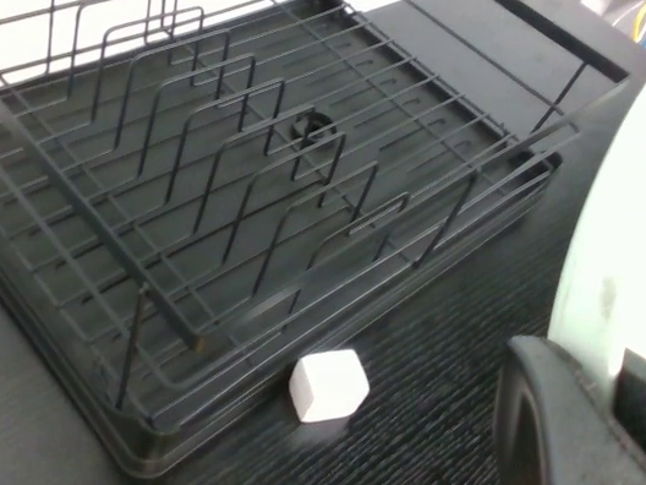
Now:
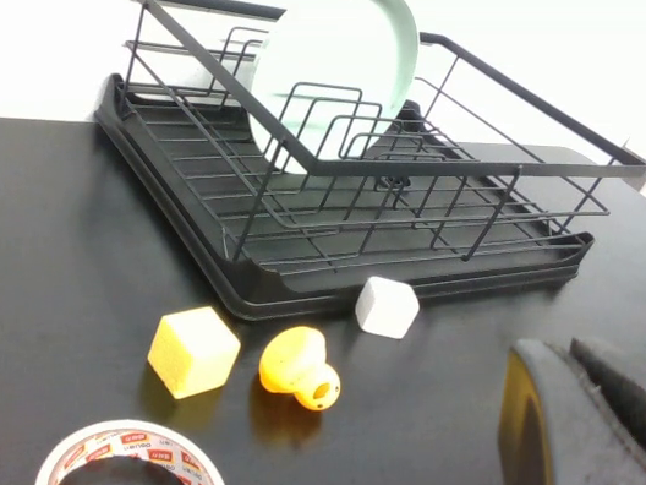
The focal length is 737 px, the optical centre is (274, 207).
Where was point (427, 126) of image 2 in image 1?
[350, 12]
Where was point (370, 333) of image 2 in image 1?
[312, 422]
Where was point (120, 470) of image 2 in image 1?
out of view
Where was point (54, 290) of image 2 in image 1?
out of view
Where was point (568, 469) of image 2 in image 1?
on the gripper
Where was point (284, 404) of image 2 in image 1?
out of view
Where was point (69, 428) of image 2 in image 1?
out of view
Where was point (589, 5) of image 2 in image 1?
out of view
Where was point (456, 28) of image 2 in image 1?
out of view
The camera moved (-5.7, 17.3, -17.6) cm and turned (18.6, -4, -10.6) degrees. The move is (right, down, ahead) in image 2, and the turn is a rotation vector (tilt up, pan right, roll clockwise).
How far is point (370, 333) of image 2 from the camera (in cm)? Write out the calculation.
Match in image 1: (312, 422)
Lens distortion: small
Without the rotation = (312, 422) rotated by (-18.6, 4, 10.6) degrees = (303, 730)
Disparity in y = 730 - 333 = 397 px
Pixels from centre = 730 - 207 = 523 px
Depth = (focal length · move down - pixels from centre · move ahead) / disparity = (737 · 17.3 - 523 · (-17.6)) / 397 = (12750.1 - (-9204.8)) / 397 = 21954.9 / 397 = 55.3 cm
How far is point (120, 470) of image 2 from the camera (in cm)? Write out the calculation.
Match in image 1: out of view, so can't triangulate
Estimated depth ≈ 38.0 cm
